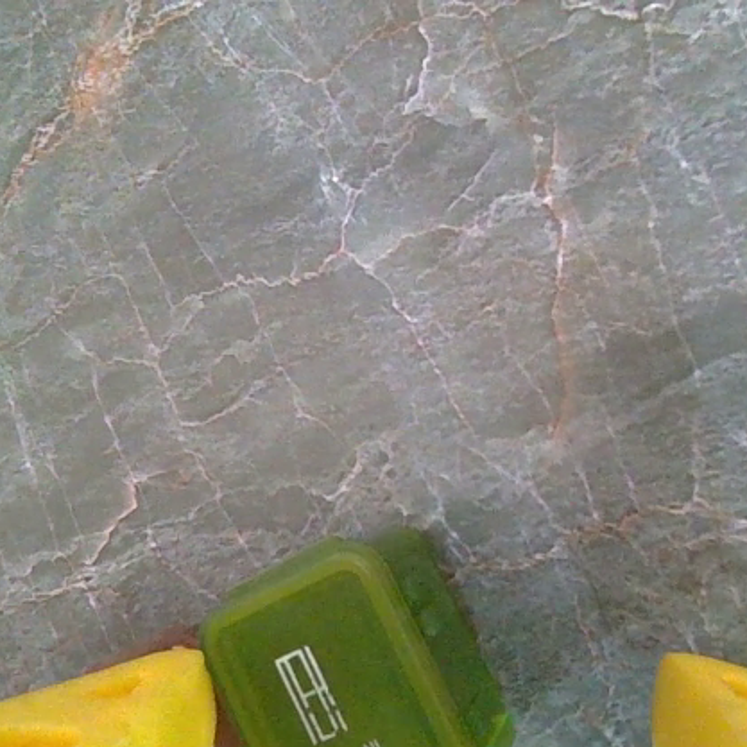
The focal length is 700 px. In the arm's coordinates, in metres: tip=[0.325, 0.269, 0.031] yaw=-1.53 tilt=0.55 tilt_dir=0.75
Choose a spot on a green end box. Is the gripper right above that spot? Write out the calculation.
Green end box: at (360, 694)
Where the gripper would land: (436, 687)
Error right in the image ≈ -0.006 m
Error up in the image ≈ 0.002 m
Image right, in the arm's axes = (cos(yaw), sin(yaw)) = (cos(-1.53), sin(-1.53)) = (0.041, -0.999)
Image up, in the arm's axes = (-sin(yaw), cos(yaw)) = (0.999, 0.041)
Move = error right · image right + error up · image up = -0.006 · (0.041, -0.999) + 0.002 · (0.999, 0.041) = (0.002, 0.006) m
Goal = tip + move = (0.325, 0.269) + (0.002, 0.006) = (0.327, 0.275) m
Length of the move = √(0.002² + 0.006²) = 0.006 m
Lined up (within 0.02 m)? 0.006 < 0.02, so yes
